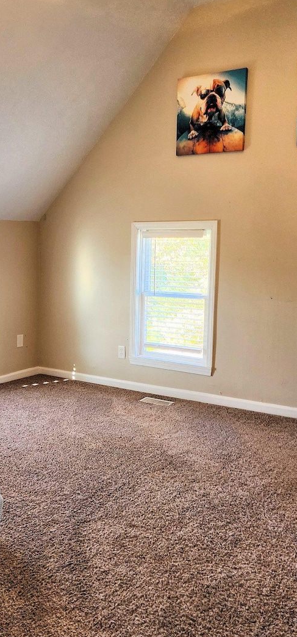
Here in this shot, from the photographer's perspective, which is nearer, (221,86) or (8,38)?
(8,38)

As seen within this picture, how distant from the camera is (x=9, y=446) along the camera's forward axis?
330 centimetres

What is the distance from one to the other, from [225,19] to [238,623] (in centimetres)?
393

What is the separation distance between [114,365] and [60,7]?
2.86 metres

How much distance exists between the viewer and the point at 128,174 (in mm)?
4473

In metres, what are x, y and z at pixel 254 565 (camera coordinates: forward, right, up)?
(2.11, 0.44, -1.02)

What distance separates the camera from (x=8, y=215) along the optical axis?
468 centimetres

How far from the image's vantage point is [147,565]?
2.10 meters

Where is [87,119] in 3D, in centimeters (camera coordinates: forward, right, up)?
(425, -51, 165)

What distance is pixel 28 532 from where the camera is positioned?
7.61 ft

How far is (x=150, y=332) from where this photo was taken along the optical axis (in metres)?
4.55

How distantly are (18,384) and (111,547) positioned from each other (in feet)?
9.15

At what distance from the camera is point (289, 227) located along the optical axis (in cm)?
379

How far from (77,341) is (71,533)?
2743mm

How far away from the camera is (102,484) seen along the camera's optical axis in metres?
2.81

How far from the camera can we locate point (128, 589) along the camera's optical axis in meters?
1.95

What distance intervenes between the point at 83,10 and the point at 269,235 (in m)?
1.99

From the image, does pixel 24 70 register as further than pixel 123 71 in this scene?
No

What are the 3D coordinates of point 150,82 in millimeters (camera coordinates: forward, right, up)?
(4261, 15, 1969)

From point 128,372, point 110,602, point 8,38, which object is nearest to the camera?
point 110,602

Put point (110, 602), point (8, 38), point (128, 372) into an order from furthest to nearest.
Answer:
1. point (128, 372)
2. point (8, 38)
3. point (110, 602)

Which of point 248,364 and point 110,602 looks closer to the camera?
point 110,602

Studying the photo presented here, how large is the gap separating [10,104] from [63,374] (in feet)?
8.36
